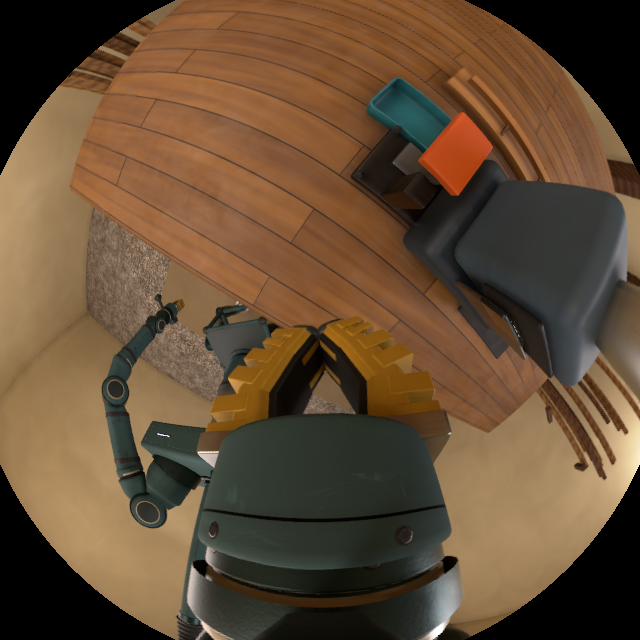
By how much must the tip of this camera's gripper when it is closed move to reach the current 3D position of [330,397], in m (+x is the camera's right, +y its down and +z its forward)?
(0.087, 0.632, 1.579)

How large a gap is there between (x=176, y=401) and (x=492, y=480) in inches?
114.26

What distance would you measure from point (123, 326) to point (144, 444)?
5.521 ft

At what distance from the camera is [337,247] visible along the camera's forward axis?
29.1 centimetres

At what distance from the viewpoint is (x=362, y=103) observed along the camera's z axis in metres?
0.180

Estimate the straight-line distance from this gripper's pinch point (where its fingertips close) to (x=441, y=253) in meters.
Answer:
0.188

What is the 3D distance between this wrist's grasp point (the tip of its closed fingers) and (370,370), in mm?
44

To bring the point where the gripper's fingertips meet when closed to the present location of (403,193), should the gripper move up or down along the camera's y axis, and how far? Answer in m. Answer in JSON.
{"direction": "up", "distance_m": 0.142}

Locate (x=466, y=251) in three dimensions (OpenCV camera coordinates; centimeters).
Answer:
(14.8, -6.9, 17.1)

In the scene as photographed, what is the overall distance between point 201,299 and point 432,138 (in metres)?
1.428

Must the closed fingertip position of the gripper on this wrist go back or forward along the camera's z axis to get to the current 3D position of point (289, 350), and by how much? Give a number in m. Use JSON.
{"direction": "back", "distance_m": 0.019}

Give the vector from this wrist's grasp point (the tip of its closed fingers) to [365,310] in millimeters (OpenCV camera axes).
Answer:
(74, -35, 225)

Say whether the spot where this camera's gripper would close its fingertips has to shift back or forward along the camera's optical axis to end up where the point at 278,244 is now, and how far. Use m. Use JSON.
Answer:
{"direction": "forward", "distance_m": 0.172}

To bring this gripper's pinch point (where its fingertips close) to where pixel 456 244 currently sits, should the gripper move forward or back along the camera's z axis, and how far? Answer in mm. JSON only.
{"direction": "forward", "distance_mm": 82}

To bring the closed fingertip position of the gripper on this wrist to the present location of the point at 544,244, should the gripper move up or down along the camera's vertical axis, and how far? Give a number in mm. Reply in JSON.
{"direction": "up", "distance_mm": 76}

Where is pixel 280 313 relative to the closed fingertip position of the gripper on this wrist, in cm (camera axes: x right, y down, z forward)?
(-6.6, -3.0, 22.7)

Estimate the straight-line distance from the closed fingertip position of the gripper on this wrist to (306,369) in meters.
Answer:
0.016

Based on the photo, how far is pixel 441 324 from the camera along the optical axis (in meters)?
0.355

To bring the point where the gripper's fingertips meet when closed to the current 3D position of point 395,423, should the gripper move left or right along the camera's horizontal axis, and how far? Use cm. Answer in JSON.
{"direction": "right", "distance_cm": 1.7}

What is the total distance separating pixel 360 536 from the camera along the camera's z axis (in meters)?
0.020
